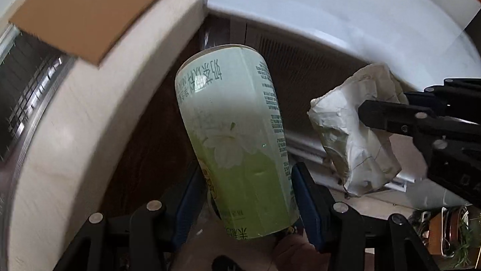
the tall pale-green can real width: 0.04m.
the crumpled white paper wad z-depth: 0.10m.
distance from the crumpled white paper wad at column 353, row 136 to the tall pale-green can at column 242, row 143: 0.06m.
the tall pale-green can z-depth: 0.09m.
